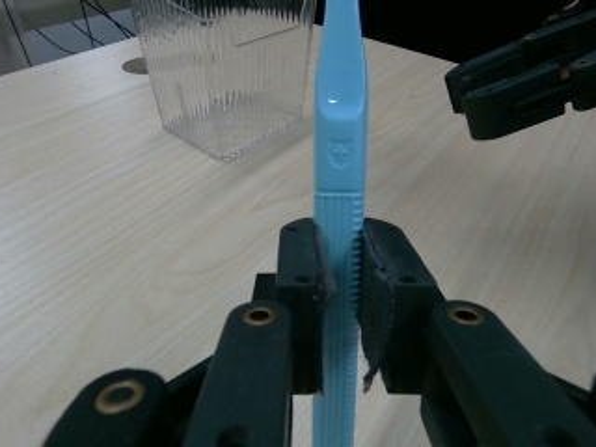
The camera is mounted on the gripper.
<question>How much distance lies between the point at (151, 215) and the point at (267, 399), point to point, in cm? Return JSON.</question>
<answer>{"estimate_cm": 24}</answer>
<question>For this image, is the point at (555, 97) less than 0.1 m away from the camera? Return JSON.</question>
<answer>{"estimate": false}</answer>
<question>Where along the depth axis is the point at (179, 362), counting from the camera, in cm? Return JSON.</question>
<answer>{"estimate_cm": 19}</answer>
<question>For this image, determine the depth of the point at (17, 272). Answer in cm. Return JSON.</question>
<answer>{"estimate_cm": 23}</answer>
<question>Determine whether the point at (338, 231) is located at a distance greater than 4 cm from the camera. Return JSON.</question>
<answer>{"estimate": true}</answer>
